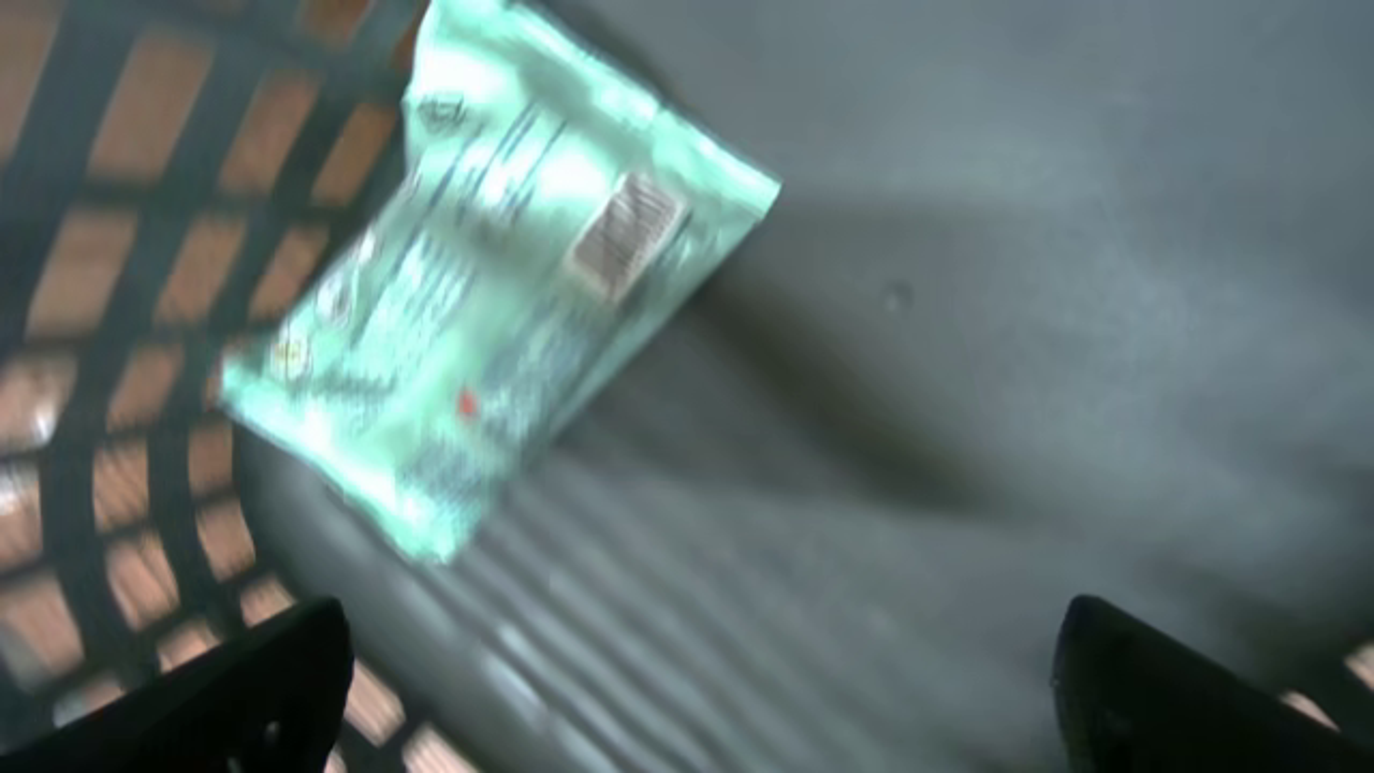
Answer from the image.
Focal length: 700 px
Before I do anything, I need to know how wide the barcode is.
1.5 centimetres.
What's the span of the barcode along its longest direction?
2.6 centimetres.
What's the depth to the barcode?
15.4 centimetres.
